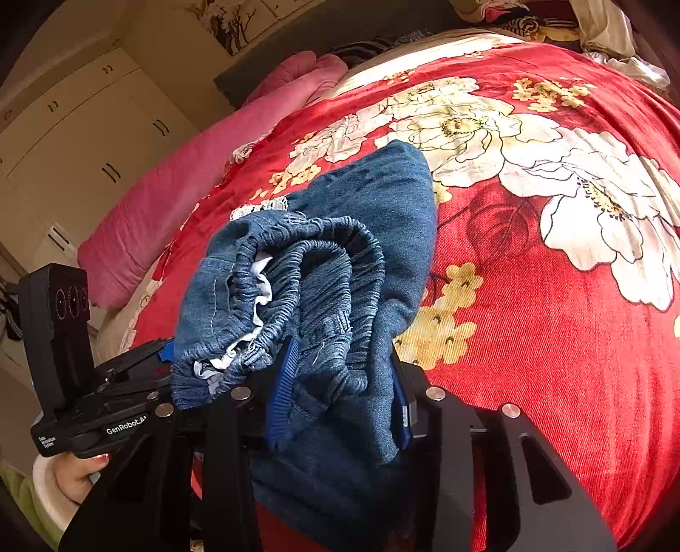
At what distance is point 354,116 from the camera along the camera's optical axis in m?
0.33

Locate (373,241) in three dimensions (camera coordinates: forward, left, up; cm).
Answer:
(12.2, -1.7, 1.8)

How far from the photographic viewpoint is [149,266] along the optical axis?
611 millimetres

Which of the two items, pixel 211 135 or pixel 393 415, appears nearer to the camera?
pixel 393 415

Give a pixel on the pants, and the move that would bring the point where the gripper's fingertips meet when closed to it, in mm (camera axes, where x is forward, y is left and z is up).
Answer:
(306,271), offset (-6, 16, 40)

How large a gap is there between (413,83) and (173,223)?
0.67 meters

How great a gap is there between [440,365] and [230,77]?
2.66 metres

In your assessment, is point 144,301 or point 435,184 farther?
point 144,301

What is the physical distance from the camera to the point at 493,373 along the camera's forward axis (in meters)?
0.08

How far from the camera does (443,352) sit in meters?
0.10

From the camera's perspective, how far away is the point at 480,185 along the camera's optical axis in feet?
0.44

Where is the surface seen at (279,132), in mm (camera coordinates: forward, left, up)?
(571, 148, 369)

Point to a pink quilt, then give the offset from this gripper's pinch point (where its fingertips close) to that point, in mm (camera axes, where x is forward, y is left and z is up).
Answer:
[170,191], offset (461, 470, 281)

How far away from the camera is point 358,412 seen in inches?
3.37

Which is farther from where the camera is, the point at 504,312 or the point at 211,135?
the point at 211,135

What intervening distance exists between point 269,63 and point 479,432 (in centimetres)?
243.7

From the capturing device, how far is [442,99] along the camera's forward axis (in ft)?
0.78

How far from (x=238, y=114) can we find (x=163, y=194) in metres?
0.36

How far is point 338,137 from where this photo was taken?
30.2 centimetres
